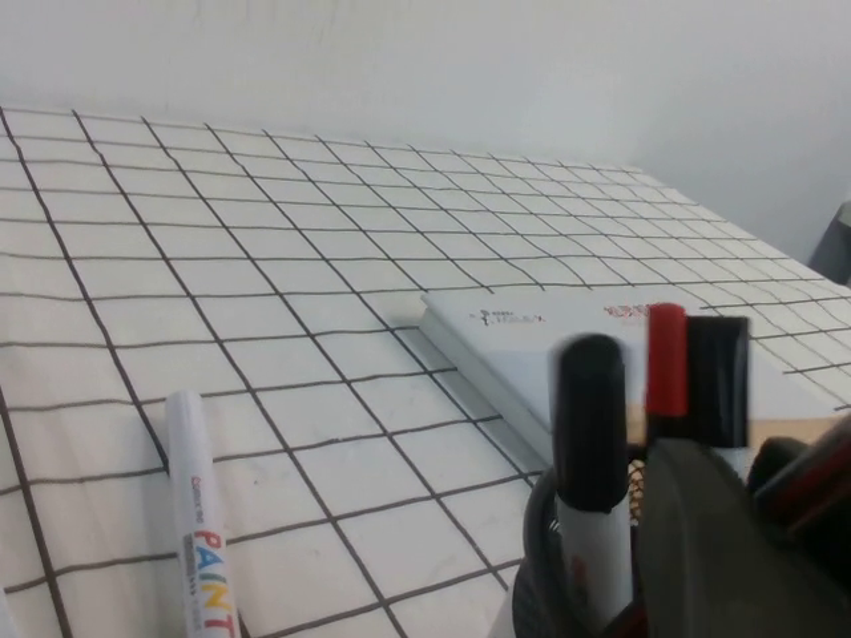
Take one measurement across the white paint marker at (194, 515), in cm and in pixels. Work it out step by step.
Real size ≈ 1.4 cm
Edge pixels: (176, 517), (221, 513)
Size in pixels = sqrt((221 - 176)^2 + (517 - 513)^2) = 45 px
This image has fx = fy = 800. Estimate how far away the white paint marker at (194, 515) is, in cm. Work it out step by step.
Depth = focal length * real size / size in pixels = 800 * 1.4 / 45 = 24.9 cm
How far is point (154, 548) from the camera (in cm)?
25.9
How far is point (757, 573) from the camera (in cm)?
8.1
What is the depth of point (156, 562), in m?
0.254
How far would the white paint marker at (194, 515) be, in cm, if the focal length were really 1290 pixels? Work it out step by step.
Depth = focal length * real size / size in pixels = 1290 * 1.4 / 45 = 40.1 cm
